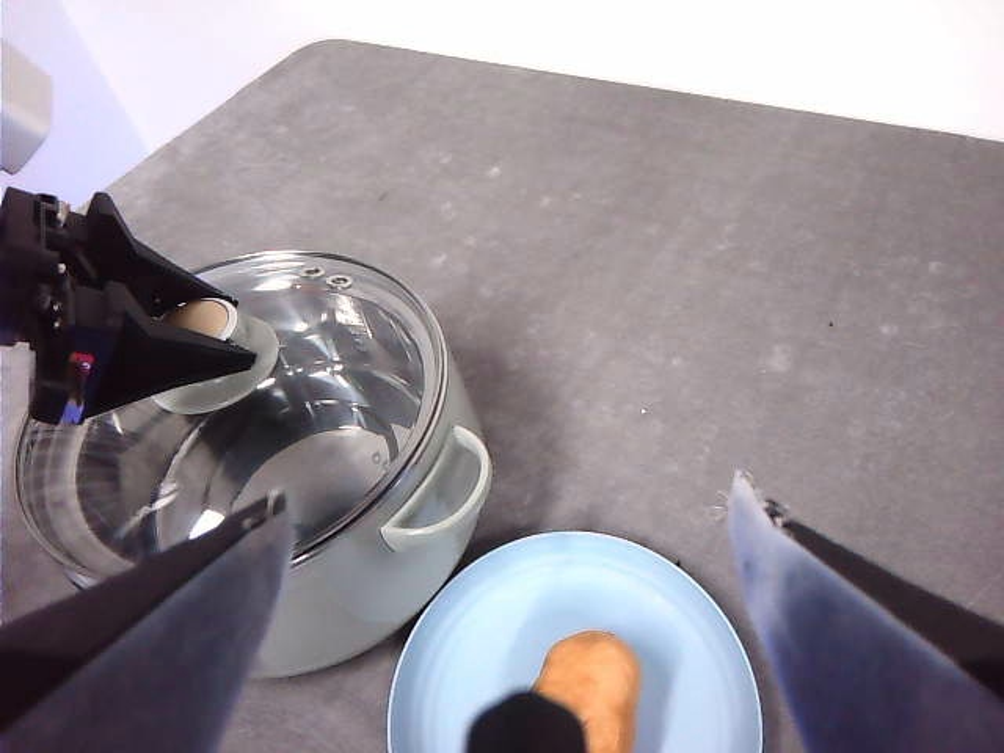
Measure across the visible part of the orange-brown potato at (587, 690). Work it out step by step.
True size ~ 5.2 cm
Endpoints: (535, 684), (637, 697)
Size in the image = sqrt((637 - 535)**2 + (697 - 684)**2) = 103 px
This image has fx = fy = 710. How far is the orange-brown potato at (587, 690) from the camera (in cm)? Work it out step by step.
Depth = focal length * true size / size in the image = 710 * 5.2 / 103 = 35.8 cm
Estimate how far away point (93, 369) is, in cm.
31.4
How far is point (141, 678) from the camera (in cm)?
8.5
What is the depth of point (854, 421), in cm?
49.4
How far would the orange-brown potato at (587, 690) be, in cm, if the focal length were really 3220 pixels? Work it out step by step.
Depth = focal length * true size / size in the image = 3220 * 5.2 / 103 = 162.6 cm
